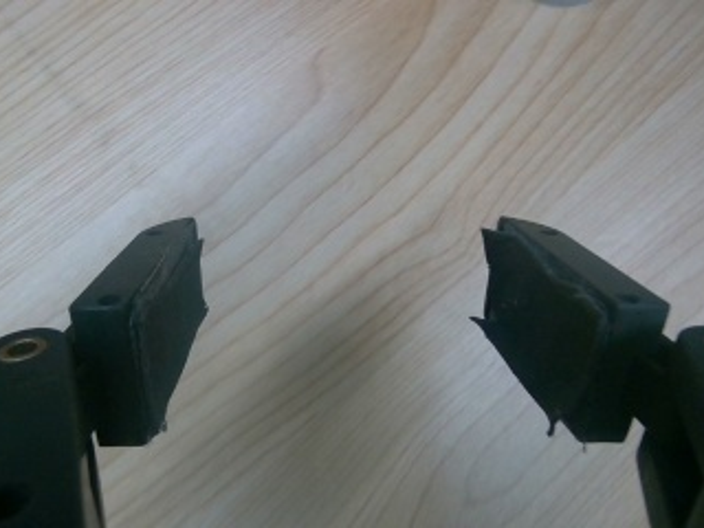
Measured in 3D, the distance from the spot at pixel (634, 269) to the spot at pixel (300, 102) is 11 cm.
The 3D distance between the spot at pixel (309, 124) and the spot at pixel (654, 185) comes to 11 cm.
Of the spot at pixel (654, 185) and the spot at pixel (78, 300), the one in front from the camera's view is the spot at pixel (78, 300).
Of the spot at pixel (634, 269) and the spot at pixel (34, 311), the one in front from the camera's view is the spot at pixel (34, 311).
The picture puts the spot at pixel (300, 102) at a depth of 15 cm.
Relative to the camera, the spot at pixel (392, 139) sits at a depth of 15 cm.
